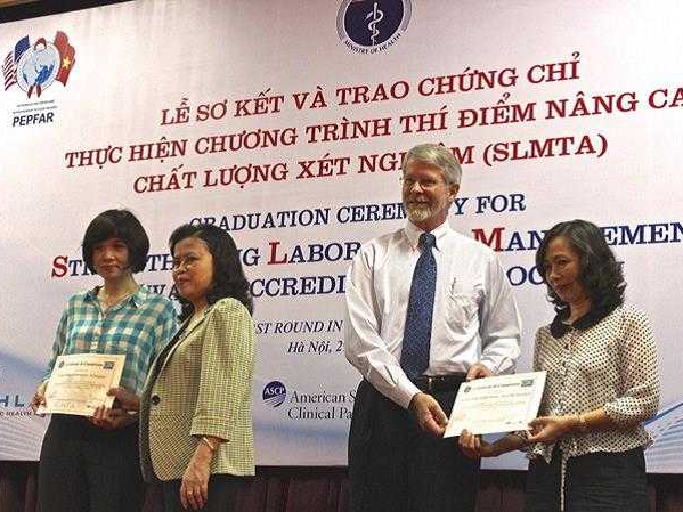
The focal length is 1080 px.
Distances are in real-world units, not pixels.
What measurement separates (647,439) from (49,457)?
1668 mm

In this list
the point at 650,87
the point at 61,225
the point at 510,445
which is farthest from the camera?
the point at 61,225

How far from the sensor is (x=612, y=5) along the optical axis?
13.0 feet

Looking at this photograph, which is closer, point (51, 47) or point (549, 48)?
point (549, 48)

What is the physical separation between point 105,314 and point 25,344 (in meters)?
1.43

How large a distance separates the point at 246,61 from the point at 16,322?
1499 mm

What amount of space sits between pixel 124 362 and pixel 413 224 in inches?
37.3

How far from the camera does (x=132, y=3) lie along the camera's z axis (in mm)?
4946

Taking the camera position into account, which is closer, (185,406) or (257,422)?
(185,406)

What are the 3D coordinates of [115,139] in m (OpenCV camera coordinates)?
(-0.99, -0.51, 4.75)

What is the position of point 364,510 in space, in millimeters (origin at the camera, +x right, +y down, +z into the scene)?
(60, 669, 2848)

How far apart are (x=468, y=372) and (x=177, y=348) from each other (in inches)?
31.3

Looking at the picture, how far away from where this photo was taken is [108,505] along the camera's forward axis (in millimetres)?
3059

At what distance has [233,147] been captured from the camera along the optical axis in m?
4.52

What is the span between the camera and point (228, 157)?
452 cm

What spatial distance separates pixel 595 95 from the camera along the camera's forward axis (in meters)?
3.89

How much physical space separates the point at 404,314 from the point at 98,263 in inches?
39.9

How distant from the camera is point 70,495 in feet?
10.1

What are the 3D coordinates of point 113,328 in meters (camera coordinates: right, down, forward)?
(-0.69, 0.22, 3.28)

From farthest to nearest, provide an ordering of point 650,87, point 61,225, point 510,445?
point 61,225
point 650,87
point 510,445

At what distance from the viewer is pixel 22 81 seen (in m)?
5.05

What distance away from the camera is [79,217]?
4690mm

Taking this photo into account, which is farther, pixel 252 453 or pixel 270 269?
pixel 270 269
